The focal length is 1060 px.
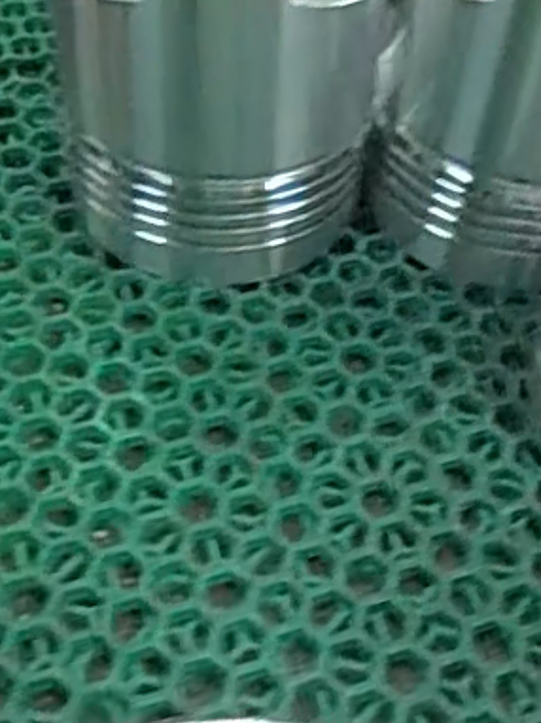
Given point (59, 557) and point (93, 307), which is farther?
point (93, 307)

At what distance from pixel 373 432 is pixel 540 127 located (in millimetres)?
89

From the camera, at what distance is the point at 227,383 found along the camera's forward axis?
275 millimetres

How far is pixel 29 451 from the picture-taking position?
0.26 metres

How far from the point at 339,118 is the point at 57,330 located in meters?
0.09

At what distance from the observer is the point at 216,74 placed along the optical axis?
0.25 meters

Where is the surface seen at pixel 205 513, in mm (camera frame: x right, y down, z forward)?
(-15, 36, 251)

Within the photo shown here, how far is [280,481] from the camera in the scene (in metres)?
0.26

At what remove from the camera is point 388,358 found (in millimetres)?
283

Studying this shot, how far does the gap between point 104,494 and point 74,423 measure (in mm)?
22

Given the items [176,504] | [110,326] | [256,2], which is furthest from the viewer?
[110,326]

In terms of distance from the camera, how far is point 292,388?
0.27 meters

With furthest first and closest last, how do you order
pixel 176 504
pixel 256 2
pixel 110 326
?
pixel 110 326
pixel 176 504
pixel 256 2

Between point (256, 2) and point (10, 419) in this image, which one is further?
point (10, 419)

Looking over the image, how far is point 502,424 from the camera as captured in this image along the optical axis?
0.883 ft

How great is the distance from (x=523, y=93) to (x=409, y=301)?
6.5cm

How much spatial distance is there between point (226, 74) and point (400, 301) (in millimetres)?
82

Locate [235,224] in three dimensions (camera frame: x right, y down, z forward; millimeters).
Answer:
(-9, -36, 278)

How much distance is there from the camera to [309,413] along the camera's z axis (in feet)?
0.89

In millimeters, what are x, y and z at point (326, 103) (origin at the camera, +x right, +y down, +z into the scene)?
(14, -65, 263)

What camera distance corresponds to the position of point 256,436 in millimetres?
266

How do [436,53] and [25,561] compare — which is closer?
[25,561]
